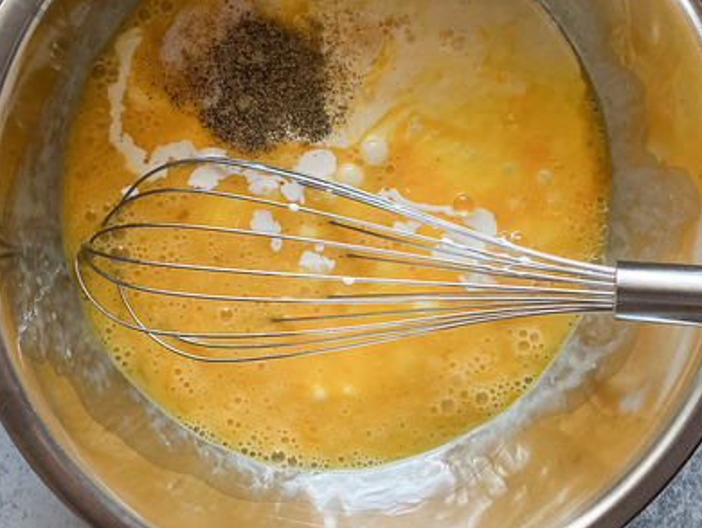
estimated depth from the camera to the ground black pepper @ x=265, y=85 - 46.9 cm
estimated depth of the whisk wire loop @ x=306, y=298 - 47.2 cm
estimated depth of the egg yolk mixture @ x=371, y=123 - 47.3 cm
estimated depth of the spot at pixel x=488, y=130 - 47.2 cm
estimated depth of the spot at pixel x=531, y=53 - 47.3 cm
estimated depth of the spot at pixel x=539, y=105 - 47.2 cm
